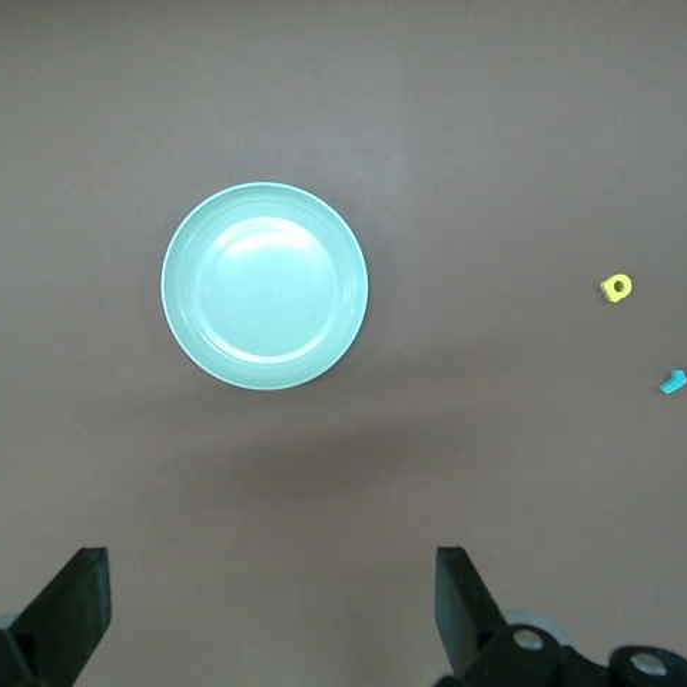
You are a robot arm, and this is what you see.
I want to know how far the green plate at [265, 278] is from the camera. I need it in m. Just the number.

0.546

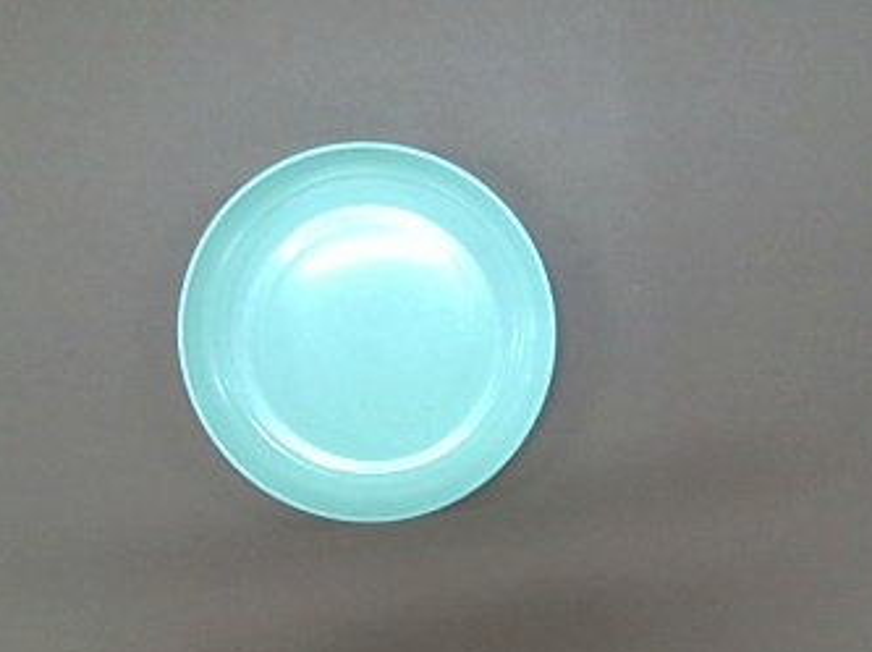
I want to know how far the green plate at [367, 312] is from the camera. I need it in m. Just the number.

0.546

